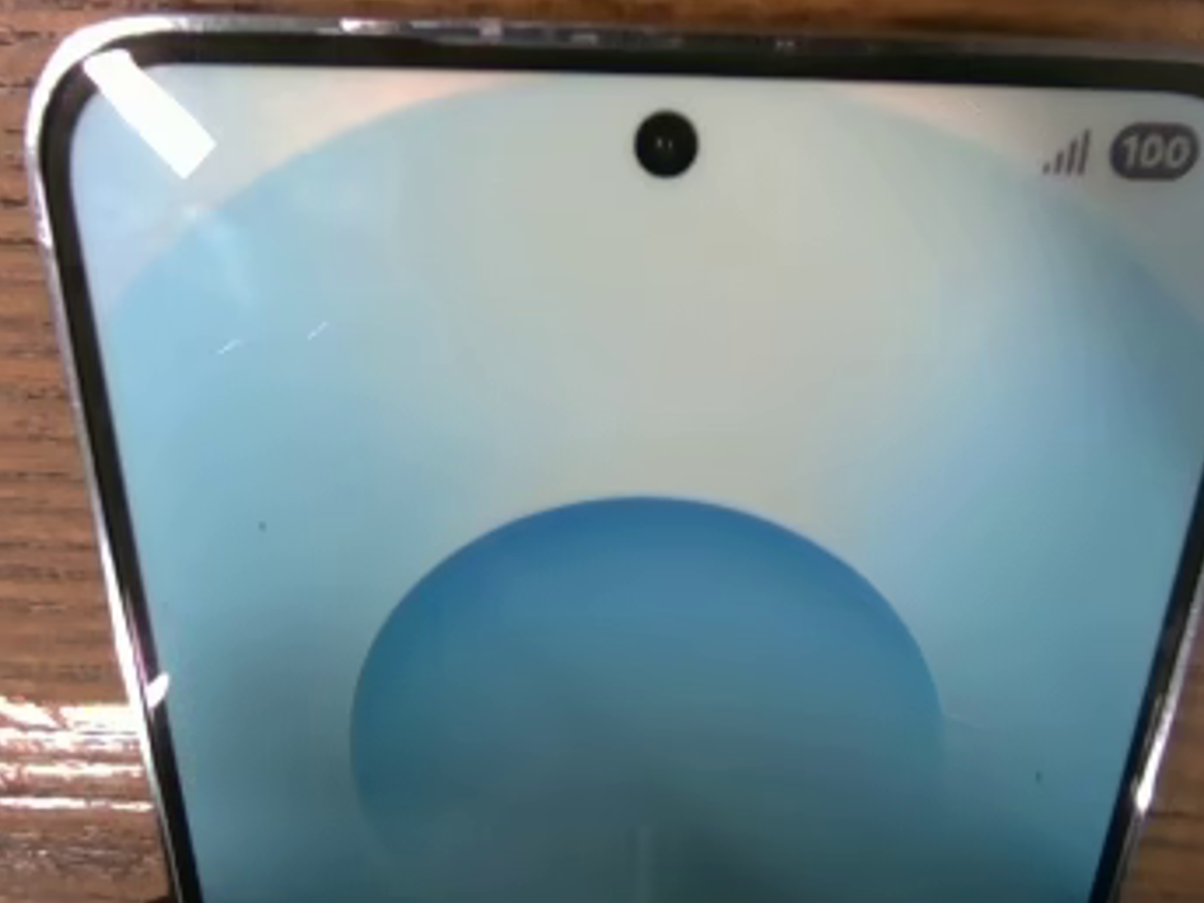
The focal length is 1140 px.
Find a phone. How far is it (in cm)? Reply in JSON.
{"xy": [663, 369], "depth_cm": 6.8}
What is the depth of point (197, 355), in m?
0.069
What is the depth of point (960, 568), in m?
0.074
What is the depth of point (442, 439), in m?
0.071
